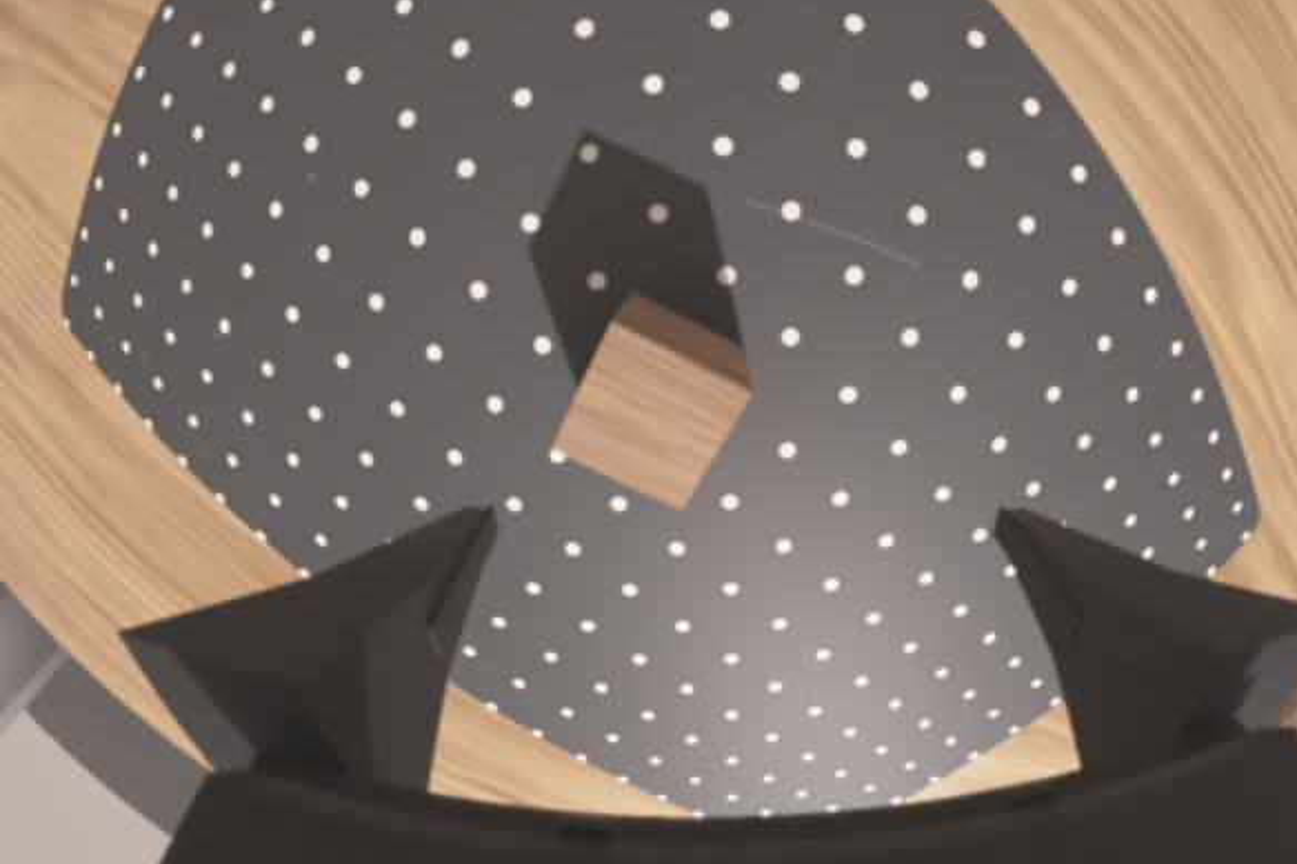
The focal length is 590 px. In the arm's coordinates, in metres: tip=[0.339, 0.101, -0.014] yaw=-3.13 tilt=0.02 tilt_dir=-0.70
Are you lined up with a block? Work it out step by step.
Block: pixel (656, 400)
Where the gripper would land: (741, 405)
Gap right in the picture ≈ -0.020 m
Gap up in the picture ≈ 0.000 m
Picture right, in the arm's axes = (cos(yaw), sin(yaw)) = (cos(-3.13), sin(-3.13)) = (-1.000, -0.012)
Picture up, in the arm's axes = (-sin(yaw), cos(yaw)) = (0.012, -1.000)
Move = gap right · picture right + gap up · picture up = -0.020 · (-1.000, -0.012) + 0.000 · (0.012, -1.000) = (0.020, 0.000) m
Goal = tip + move = (0.339, 0.101) + (0.020, 0.000) = (0.359, 0.101) m
Distance to move = √(0.020² + 0.000²) = 0.02000 m
Lined up (within 0.02 m)? 0.02000 ≥ 0.02, so no
